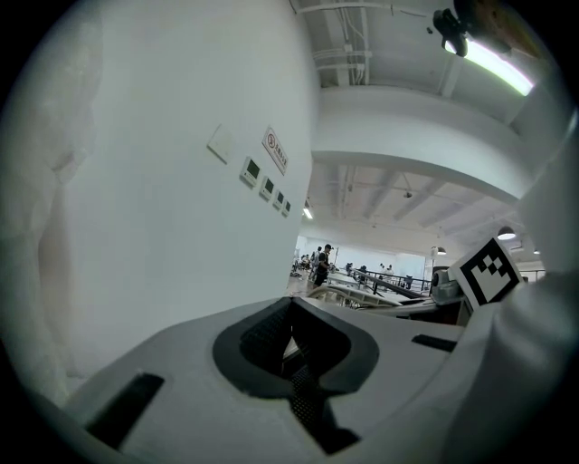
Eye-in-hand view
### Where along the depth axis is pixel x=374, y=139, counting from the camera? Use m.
It's roughly 1.013 metres from the lens.

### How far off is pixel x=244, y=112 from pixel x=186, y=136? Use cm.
Around 25.2 centimetres, point to point.

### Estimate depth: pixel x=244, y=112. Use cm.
Pixel x=244, y=112 sits about 37.5 centimetres away.

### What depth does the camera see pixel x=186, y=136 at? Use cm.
Maybe 23.5 centimetres.

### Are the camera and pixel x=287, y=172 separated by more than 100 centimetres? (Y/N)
N

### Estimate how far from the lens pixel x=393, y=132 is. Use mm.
That's 957 millimetres.

